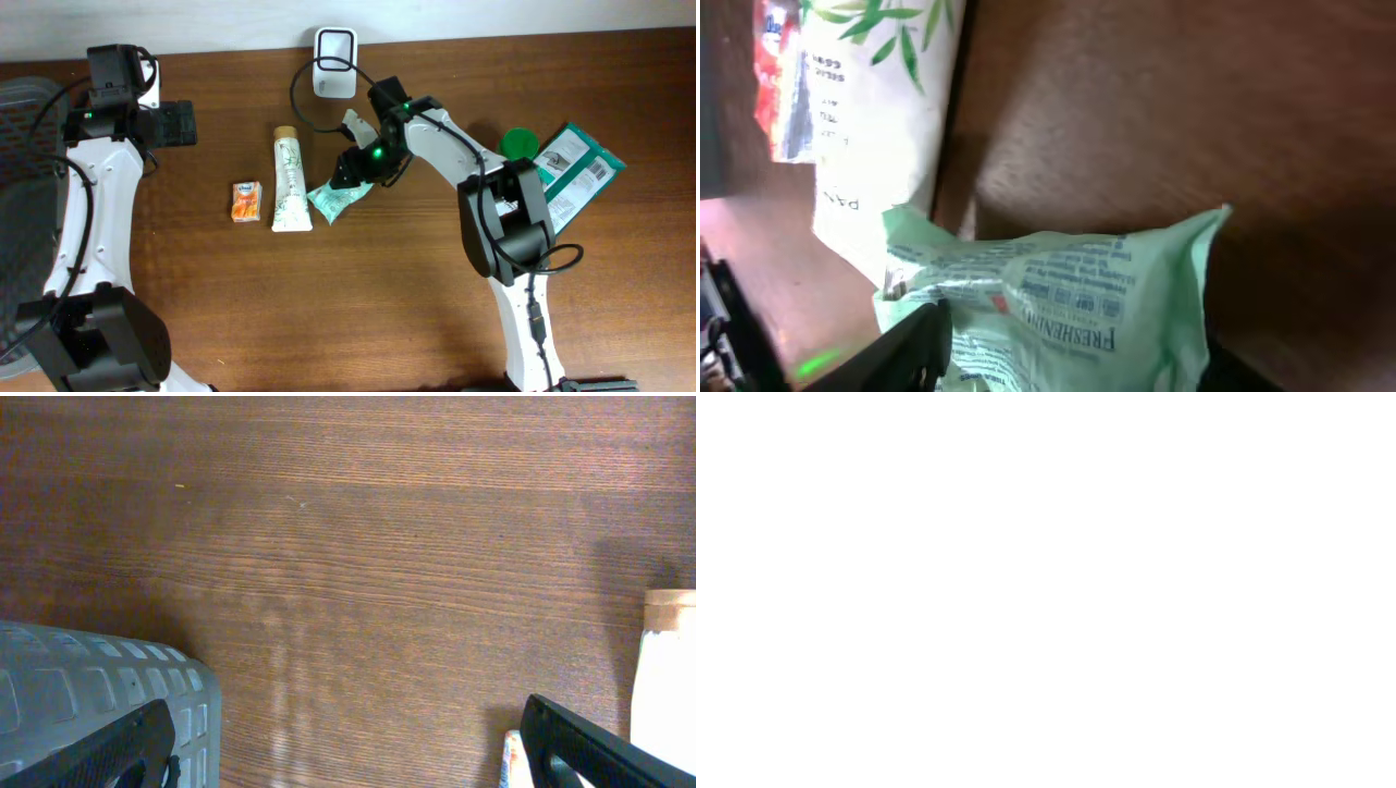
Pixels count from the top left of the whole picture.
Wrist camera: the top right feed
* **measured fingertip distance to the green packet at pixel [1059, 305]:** 18 millimeters
